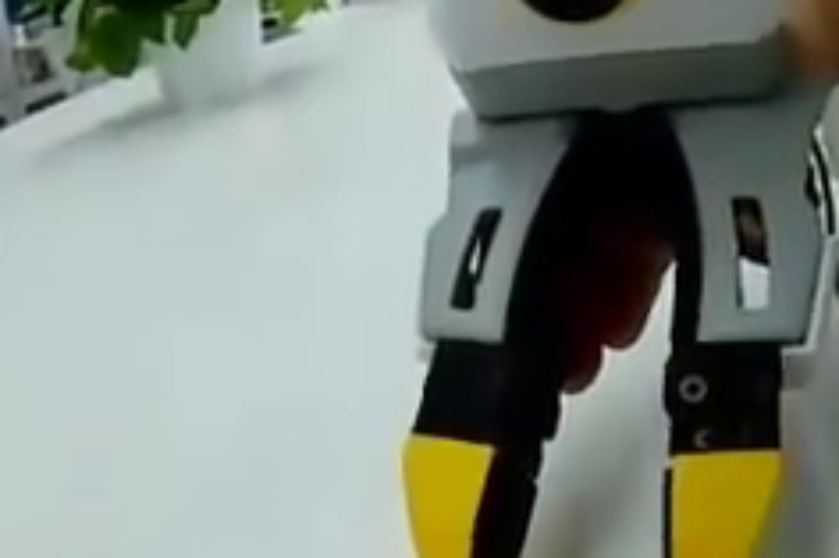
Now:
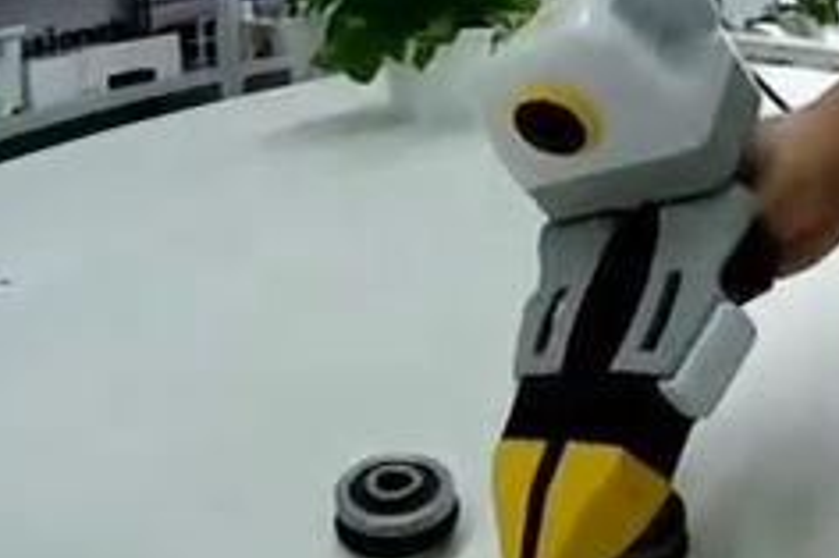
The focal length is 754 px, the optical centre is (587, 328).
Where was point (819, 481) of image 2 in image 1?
[802, 480]
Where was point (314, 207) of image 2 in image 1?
[73, 229]
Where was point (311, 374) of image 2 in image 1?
[59, 465]
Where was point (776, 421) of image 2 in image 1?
hidden
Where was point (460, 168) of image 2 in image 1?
[237, 147]
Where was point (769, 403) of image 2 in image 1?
hidden
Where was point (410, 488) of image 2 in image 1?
out of view
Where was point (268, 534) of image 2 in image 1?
out of view
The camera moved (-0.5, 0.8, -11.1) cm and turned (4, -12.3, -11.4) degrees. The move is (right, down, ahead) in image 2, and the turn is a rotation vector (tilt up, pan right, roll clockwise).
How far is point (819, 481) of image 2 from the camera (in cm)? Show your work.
Match in image 1: (802, 480)
Lens distortion: too large to triangulate
Depth: about 28.9 cm
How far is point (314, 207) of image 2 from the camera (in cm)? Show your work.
Match in image 1: (73, 229)
Lens distortion: too large to triangulate
Depth: about 62.0 cm
